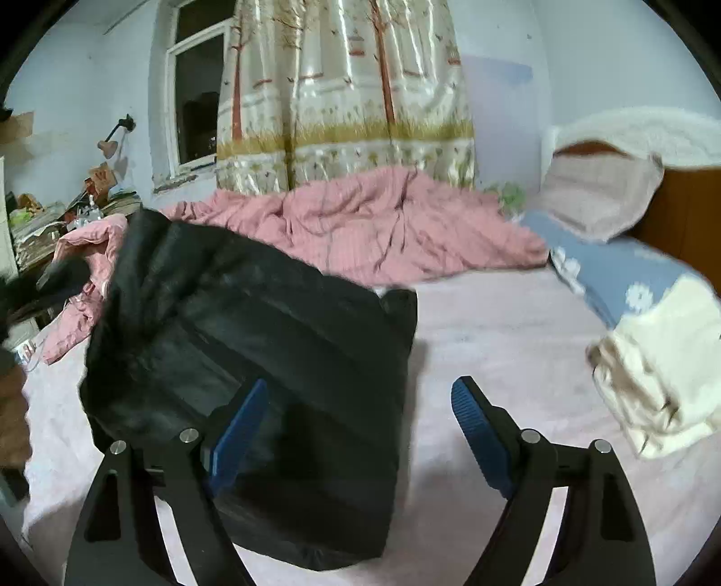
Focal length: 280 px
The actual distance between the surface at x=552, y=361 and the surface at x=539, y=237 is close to 35.4 centimetres.
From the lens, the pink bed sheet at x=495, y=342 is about 35.8 centimetres away.
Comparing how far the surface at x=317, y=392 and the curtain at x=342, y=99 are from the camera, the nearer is the surface at x=317, y=392.
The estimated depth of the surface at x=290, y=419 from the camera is 13.7 centimetres.
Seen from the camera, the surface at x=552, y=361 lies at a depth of 30.4 centimetres.
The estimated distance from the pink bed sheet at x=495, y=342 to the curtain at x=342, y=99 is 108.0 centimetres.
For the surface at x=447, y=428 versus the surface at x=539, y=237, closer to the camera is the surface at x=447, y=428.
